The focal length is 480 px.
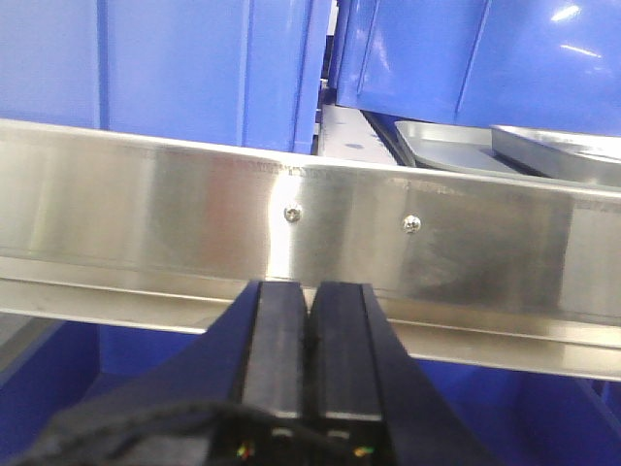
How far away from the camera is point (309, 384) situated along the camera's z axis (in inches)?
3.20

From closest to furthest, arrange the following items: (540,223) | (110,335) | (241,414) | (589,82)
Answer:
(241,414)
(540,223)
(589,82)
(110,335)

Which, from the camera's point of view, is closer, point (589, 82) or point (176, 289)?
point (176, 289)

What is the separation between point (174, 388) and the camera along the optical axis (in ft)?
0.23

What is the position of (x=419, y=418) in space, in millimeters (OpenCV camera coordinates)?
(18, 31, 72)

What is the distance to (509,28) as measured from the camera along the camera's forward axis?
0.46m

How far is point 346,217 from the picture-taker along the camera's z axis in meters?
0.23

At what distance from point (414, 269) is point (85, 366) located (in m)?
0.78

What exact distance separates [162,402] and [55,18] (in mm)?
239

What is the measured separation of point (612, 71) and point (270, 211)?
0.42 m

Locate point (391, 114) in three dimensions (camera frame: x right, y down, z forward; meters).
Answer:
(0.096, -0.102, 0.497)

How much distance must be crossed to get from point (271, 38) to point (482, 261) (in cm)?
15.4

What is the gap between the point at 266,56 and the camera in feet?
0.83

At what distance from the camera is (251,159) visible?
22.6 centimetres

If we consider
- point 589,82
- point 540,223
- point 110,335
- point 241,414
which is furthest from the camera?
point 110,335

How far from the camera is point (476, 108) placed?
49.6 cm

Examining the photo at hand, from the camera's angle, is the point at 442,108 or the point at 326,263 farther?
the point at 442,108

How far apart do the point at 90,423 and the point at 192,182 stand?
17.4cm

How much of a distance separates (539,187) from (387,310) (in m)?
0.09

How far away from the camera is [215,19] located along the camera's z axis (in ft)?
0.81

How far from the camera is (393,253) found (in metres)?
0.23

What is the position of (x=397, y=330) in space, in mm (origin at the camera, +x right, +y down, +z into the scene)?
(51, 61, 248)

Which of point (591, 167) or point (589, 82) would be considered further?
point (589, 82)
